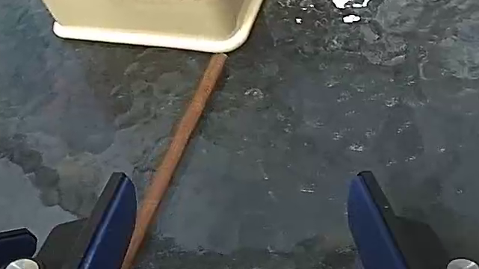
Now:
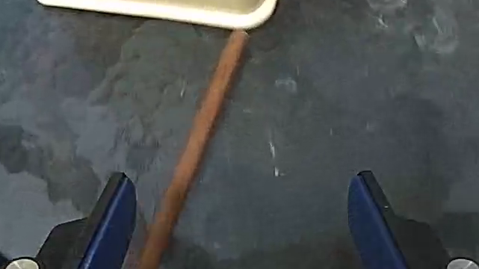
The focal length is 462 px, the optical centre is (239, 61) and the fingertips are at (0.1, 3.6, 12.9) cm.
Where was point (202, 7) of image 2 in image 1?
[186, 35]
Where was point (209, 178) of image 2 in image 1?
[196, 186]
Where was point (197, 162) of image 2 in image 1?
[180, 162]
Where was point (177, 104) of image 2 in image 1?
[166, 117]
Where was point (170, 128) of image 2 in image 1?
[159, 139]
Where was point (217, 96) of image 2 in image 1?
[198, 110]
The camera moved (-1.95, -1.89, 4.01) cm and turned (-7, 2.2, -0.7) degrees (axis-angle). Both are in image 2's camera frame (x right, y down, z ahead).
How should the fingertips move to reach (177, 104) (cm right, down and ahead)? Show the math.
Same point in image 1: (166, 117)
Lens distortion: small
Without the rotation = (166, 117) rotated by (7, -2.2, 0.7) degrees = (148, 59)
Parallax in y = 59 - 104 = -45 px
Pixels from centre = 59 - 61 = -2 px
Depth = (focal length * move down - pixels from centre * move ahead) / parallax = (462 * (-1.89) - (-2) * 4.01) / (-45) = (-873.18 - (-8.02)) / (-45) = -865.16 / (-45) = 19.2 cm
Right of the camera = (x - centre x) * depth / focal length = (177 - 239) * 19.2 / 462 = -2.6 cm
Down from the camera = (y - centre y) * depth / focal length = (104 - 61) * 19.2 / 462 = 1.8 cm
From the fingertips = (right, down, depth) - fingertips = (-2.6, 1.8, 19.2) - (0.1, 3.6, 12.9) = (-2.7, -1.8, 6.3) cm
Is that point where the fingertips would close? no
